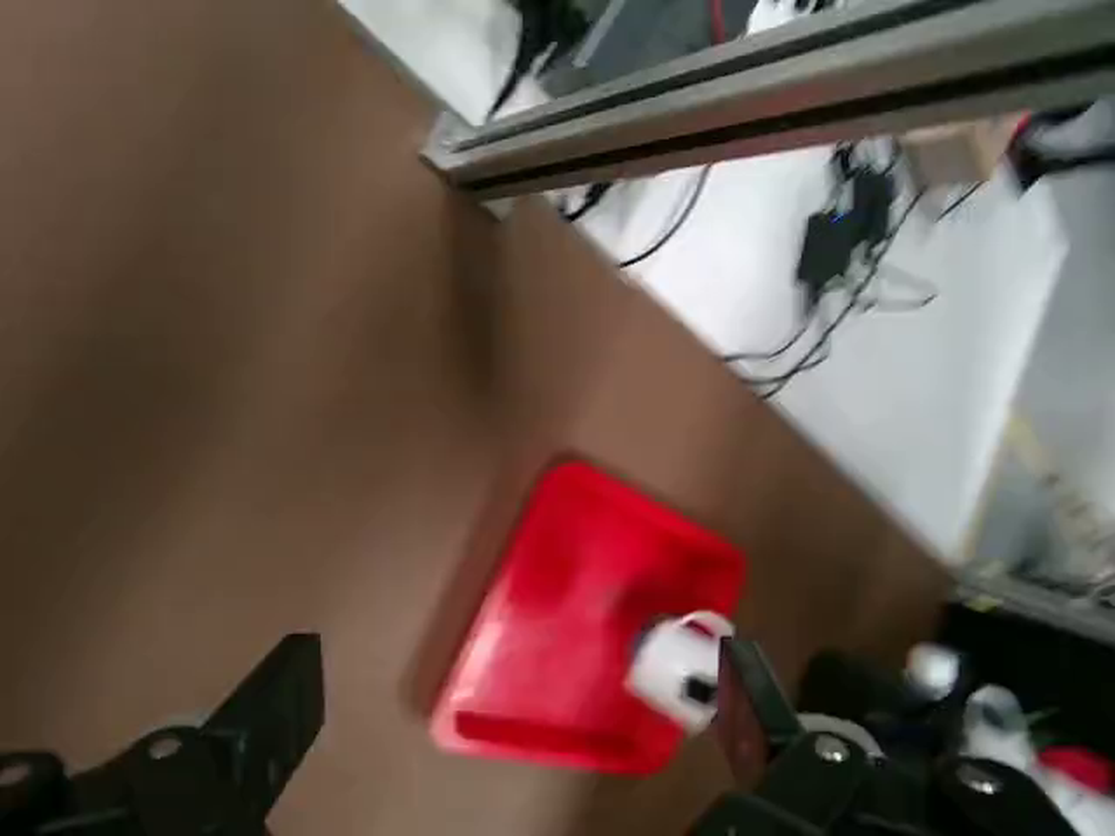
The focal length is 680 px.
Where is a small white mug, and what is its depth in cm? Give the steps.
Position in the image: (671, 674)
Endpoints: (666, 715), (688, 614)
Apparent span = √((688 - 666)² + (715 - 614)²) = 103 px
Physical span ≈ 9.4 cm
Depth = focal length · physical span / apparent span = 680 · 9.4 / 103 = 62.1 cm
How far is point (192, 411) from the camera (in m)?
0.422
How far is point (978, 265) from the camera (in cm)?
112.1
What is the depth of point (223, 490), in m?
0.441
